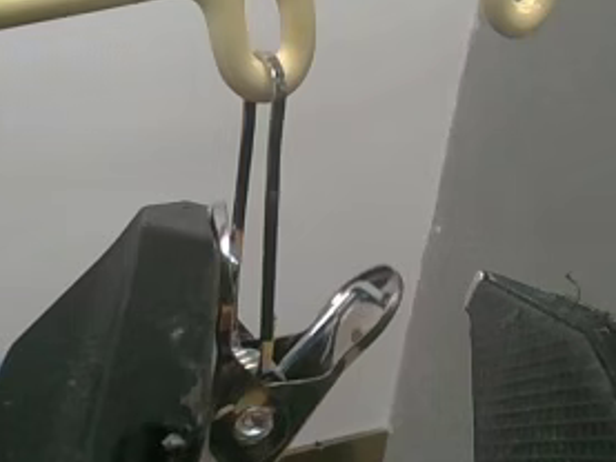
**Question:** Checking: how far is pixel (x=127, y=358) from my camera right now?
(a) 3.3 centimetres
(b) 14.4 centimetres
(c) 6.9 centimetres
(d) 1.6 centimetres
**Answer:** (c)

**Question:** From where this photo was taken, how far away is pixel (x=570, y=407)?
(a) 12.5 centimetres
(b) 8.0 centimetres
(c) 19.5 centimetres
(d) 5.1 centimetres
**Answer:** (b)

**Question:** What depth does the camera see pixel (x=156, y=225) at?
(a) 15.4 centimetres
(b) 8.6 centimetres
(c) 4.8 centimetres
(d) 27.5 centimetres
**Answer:** (b)

**Question:** Which is further off, pixel (x=532, y=294) or pixel (x=156, y=423)?
(a) pixel (x=532, y=294)
(b) pixel (x=156, y=423)
**Answer:** (a)

**Question:** From the camera's point of view, is pixel (x=63, y=456) more than 8 centimetres away?
(a) Yes
(b) No
**Answer:** (b)

